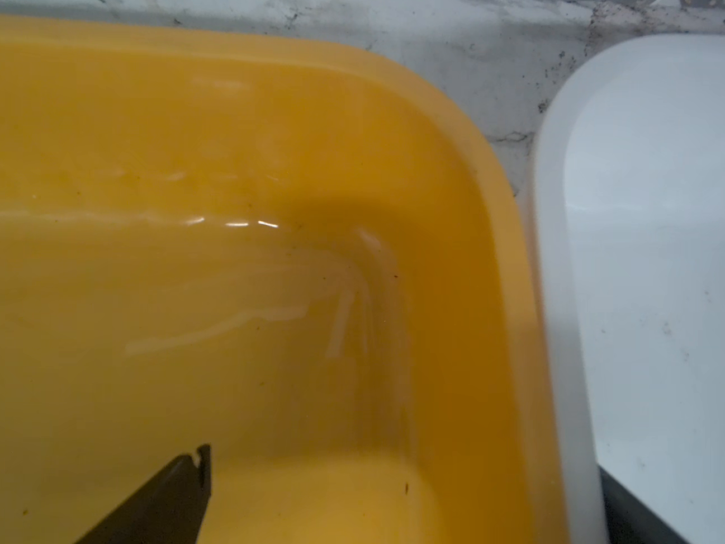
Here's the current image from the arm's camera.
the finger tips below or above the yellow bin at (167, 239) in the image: below
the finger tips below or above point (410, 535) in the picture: above
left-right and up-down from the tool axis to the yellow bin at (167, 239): 8 cm left / 3 cm up
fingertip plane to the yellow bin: 7 cm
